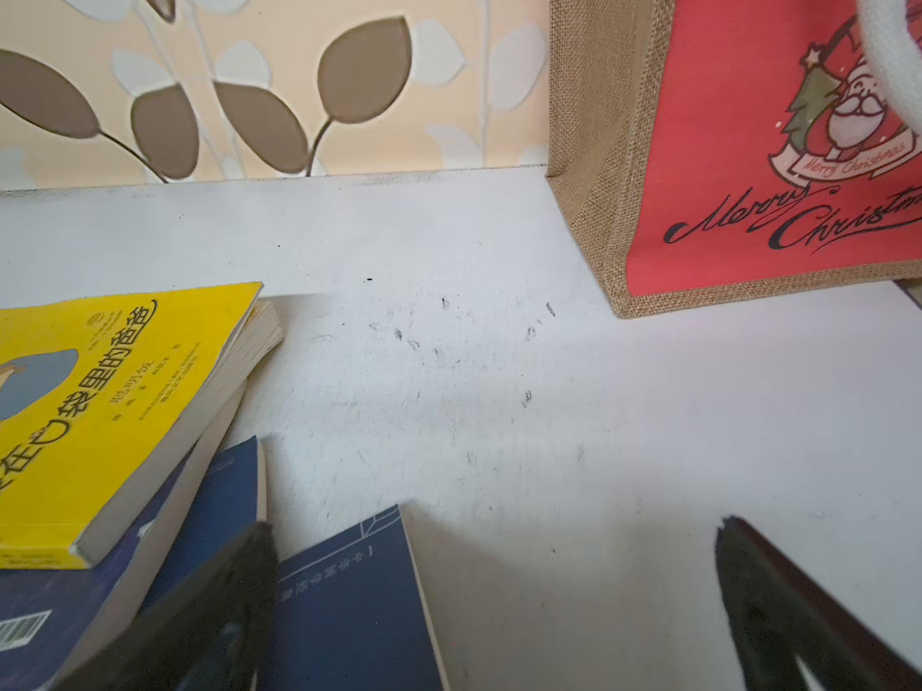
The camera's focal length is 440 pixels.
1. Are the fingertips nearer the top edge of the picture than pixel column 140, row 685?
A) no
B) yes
B
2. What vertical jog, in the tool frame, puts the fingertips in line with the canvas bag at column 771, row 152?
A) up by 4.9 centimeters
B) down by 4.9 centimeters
A
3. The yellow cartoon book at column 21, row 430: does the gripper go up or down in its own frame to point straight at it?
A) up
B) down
B
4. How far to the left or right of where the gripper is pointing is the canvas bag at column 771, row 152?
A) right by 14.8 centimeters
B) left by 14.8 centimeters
A
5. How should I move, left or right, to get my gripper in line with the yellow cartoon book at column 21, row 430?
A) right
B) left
B
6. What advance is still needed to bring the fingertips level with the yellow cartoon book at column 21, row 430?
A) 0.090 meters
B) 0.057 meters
A
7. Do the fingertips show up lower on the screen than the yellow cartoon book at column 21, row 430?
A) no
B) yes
B
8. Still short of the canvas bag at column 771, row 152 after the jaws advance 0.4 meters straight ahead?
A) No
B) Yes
A
